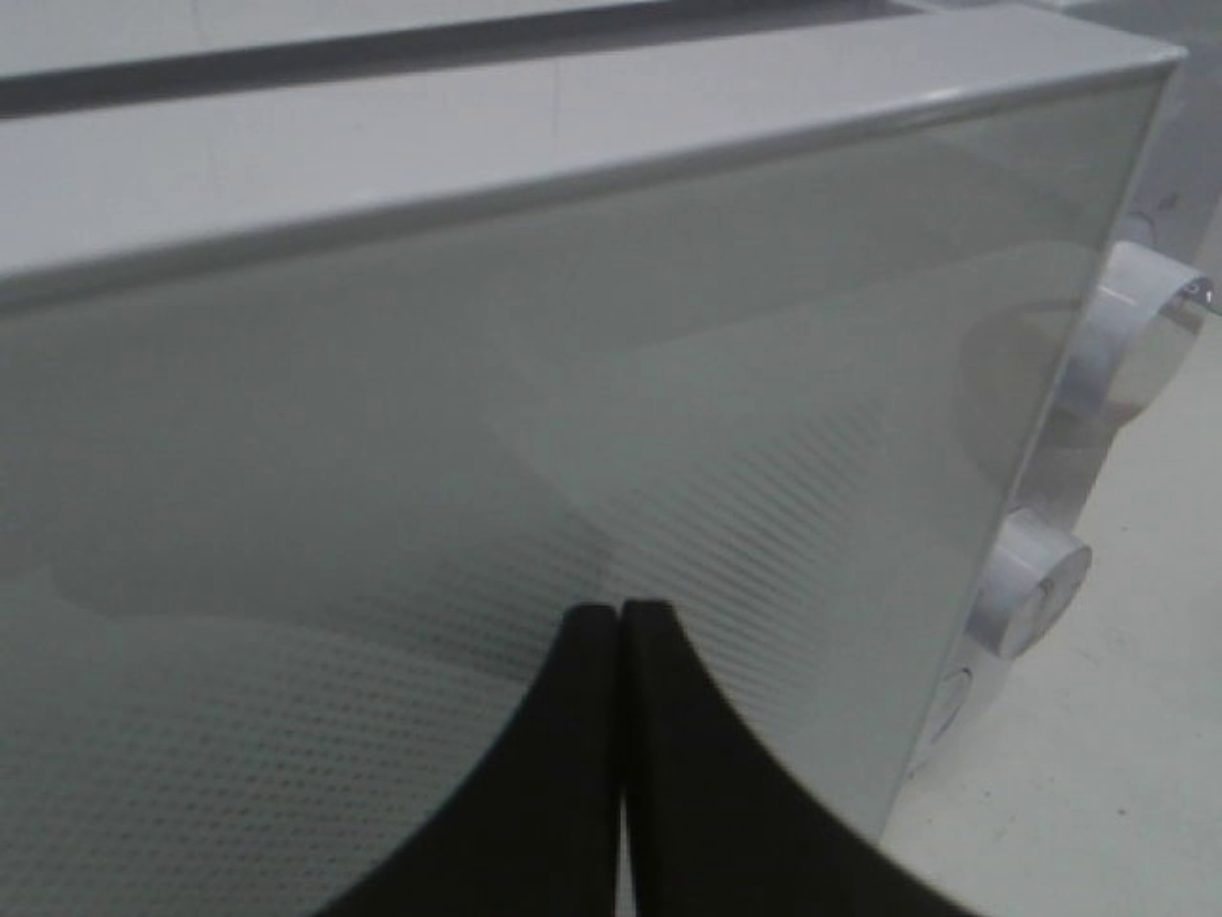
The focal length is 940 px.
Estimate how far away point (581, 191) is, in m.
0.092
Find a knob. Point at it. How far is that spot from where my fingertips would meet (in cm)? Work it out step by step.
Where the fingertips would meet: pixel (606, 664), depth ≈ 12.1 cm
Knob: pixel (1037, 564), depth ≈ 23.0 cm
Forward = object depth - fingertip depth = 23.0 - 12.1 = 10.9 cm
Right of the fingertips ≈ 10.4 cm
Down from the fingertips ≈ 0.4 cm
Distance = sqrt(forward^2 + right^2 + down^2) = sqrt(10.9^2 + 10.4^2 + 0.4^2) = 15.1 cm
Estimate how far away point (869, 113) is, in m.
0.110
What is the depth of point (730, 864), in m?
0.066
